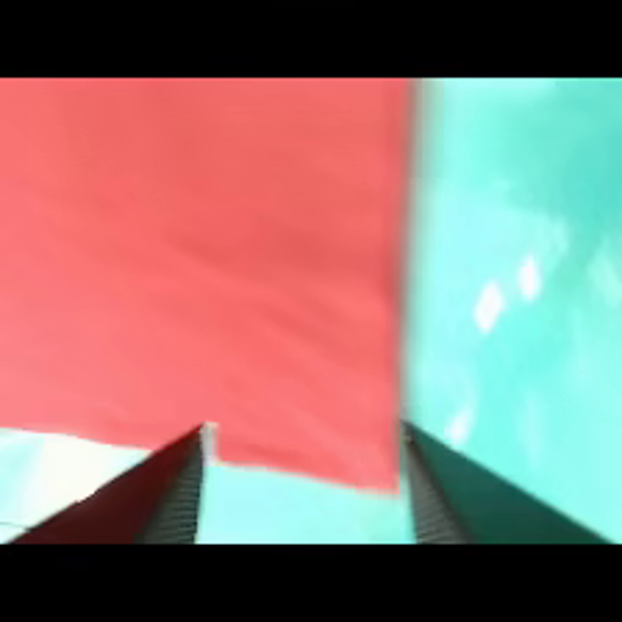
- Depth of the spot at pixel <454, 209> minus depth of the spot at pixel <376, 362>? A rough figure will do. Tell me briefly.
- Approximately -5cm.
